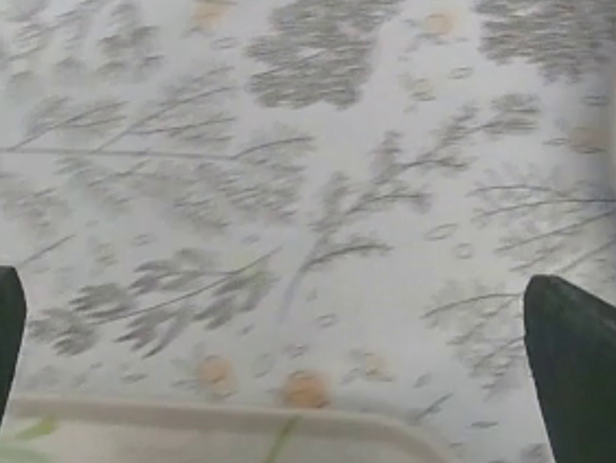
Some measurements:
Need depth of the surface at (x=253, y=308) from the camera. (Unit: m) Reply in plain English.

About 0.345m from the camera.

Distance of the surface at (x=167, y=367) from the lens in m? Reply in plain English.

The surface at (x=167, y=367) sits about 0.349m away.

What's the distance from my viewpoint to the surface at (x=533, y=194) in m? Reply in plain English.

That's 0.327m.

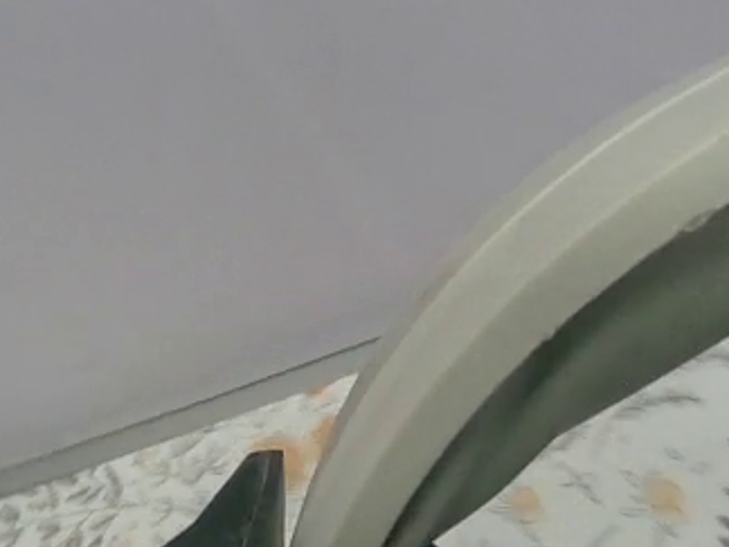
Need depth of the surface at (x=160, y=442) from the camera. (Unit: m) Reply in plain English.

About 0.500m from the camera.

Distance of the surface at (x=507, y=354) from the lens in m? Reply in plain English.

The surface at (x=507, y=354) sits about 0.082m away.

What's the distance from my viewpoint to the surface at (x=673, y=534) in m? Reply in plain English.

That's 0.347m.

